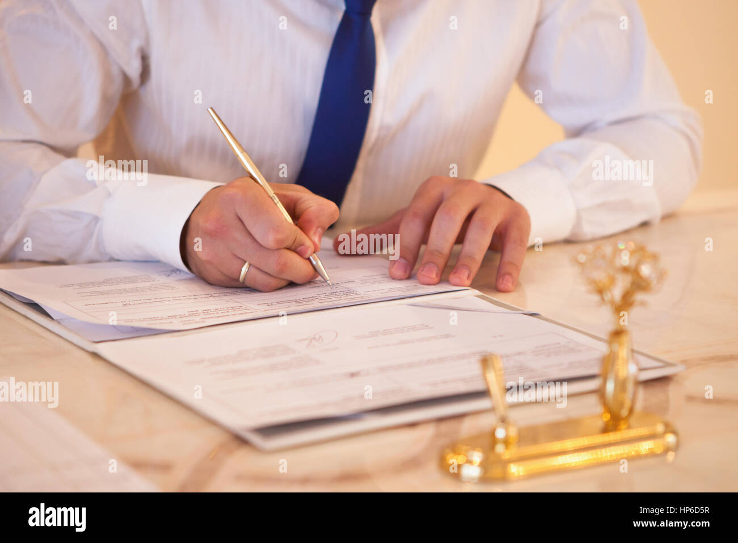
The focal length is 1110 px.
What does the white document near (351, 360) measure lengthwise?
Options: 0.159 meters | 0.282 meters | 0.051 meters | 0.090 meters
0.282 meters
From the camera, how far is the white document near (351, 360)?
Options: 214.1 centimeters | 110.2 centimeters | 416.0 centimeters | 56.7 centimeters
56.7 centimeters
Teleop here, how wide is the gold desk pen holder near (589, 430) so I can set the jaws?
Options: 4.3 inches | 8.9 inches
4.3 inches
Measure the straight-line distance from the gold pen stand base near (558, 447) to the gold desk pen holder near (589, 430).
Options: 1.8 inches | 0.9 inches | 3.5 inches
0.9 inches
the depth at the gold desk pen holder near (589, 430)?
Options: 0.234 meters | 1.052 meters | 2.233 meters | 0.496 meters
0.496 meters
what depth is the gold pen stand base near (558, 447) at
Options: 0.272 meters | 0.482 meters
0.482 meters
